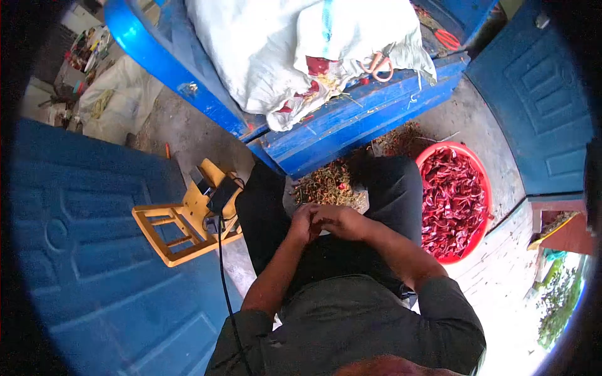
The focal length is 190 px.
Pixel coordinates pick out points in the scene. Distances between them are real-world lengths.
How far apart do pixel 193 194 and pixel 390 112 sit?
2.791 feet

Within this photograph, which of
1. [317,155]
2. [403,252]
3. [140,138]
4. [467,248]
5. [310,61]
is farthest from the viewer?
[140,138]

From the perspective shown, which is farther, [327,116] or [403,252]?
[327,116]

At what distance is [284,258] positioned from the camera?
1.555 feet

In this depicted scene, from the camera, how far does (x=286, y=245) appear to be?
0.488 meters

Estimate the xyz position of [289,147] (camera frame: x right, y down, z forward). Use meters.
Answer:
(-0.043, -0.103, 0.500)

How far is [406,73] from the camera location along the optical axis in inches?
17.19

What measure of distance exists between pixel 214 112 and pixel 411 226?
0.566 m

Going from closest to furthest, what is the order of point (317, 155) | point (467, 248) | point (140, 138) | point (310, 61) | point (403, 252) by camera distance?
point (403, 252)
point (310, 61)
point (317, 155)
point (467, 248)
point (140, 138)

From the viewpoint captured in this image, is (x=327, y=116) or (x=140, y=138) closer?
(x=327, y=116)

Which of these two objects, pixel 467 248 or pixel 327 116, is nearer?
pixel 327 116

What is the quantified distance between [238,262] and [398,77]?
3.853 ft

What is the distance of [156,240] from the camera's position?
46.3 cm

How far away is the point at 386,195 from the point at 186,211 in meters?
0.779

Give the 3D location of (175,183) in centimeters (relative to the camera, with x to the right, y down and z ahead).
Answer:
(-76.4, -1.7, 94.2)

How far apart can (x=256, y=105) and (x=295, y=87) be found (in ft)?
0.335

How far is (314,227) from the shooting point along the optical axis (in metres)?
0.521

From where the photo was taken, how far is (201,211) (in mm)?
740

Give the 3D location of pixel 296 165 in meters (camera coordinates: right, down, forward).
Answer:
(-0.031, -0.068, 0.643)

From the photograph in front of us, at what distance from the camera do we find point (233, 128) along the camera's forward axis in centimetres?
39.2

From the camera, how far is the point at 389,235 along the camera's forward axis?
0.411 metres

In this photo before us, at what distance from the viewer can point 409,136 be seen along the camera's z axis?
987 mm

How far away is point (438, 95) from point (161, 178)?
58.99 inches
